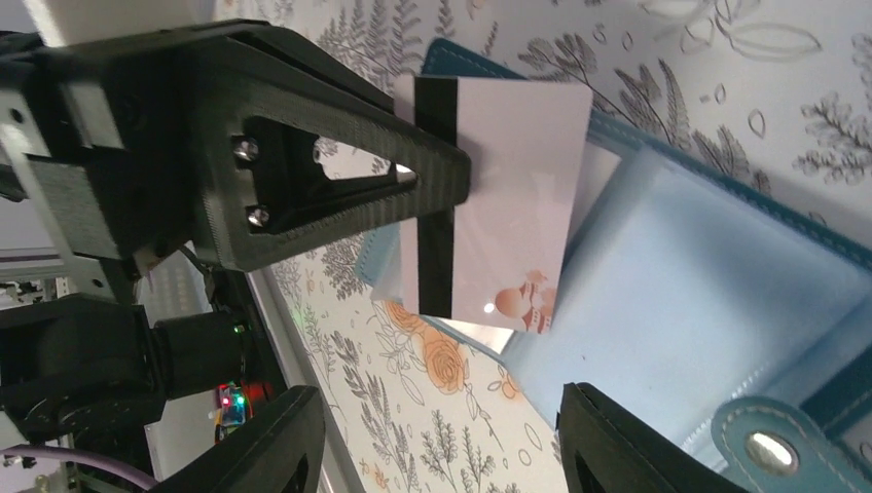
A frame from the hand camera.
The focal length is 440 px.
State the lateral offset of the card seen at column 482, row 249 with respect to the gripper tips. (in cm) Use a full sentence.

I need to move sideways to line up with the card seen at column 482, row 249, and the move is 1.1cm to the right.

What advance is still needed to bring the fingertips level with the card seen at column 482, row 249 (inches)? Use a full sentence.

The axial distance from the jaws to the card seen at column 482, row 249 is 2.3in.

